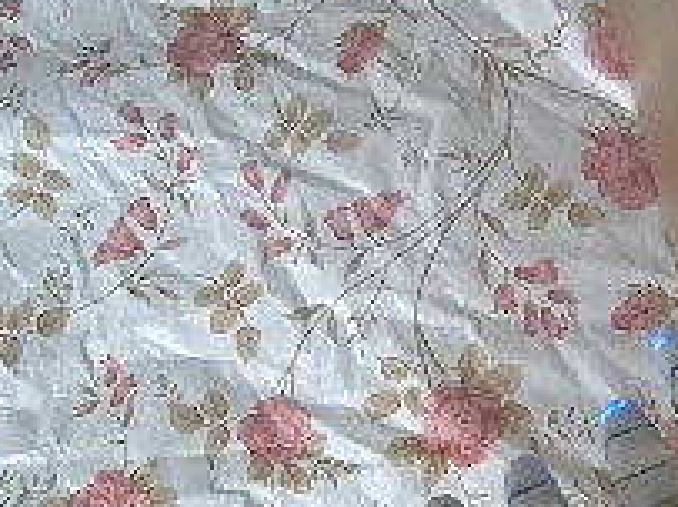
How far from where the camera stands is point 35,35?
68.4 centimetres

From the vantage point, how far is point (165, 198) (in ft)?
1.98

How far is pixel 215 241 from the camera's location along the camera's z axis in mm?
583

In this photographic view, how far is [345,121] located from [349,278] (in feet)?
0.36

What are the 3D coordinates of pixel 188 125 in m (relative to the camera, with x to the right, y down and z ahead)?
(-0.100, -0.083, 0.612)

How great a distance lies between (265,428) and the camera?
531 mm

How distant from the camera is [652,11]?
0.42 meters

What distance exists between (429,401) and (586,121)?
0.22m

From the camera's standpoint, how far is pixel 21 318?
61.0 centimetres

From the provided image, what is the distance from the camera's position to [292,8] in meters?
0.63

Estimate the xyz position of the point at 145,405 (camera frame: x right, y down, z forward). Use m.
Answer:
(-0.125, 0.099, 0.561)

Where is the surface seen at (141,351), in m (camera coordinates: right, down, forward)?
(-0.129, 0.067, 0.577)

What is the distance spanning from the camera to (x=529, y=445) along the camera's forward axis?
0.48 metres

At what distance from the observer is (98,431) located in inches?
22.12
